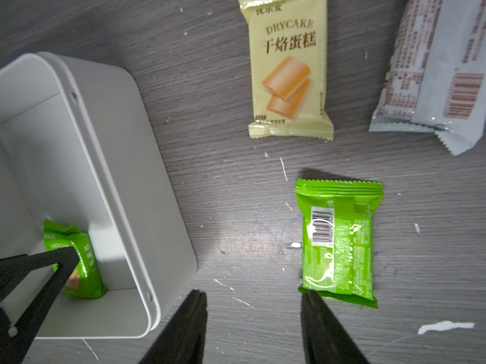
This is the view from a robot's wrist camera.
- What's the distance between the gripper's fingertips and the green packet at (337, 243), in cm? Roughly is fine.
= 8
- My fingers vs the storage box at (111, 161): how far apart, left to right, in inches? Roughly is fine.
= left: 4
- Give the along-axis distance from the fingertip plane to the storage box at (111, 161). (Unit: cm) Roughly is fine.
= 6
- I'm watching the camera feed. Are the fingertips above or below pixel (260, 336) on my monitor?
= above
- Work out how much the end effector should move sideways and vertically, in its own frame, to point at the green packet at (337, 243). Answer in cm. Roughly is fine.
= right: 5, then down: 2
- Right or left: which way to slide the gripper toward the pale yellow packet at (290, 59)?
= right
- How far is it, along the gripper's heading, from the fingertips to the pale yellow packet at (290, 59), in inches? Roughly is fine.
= 3
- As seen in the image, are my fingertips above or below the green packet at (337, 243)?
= below
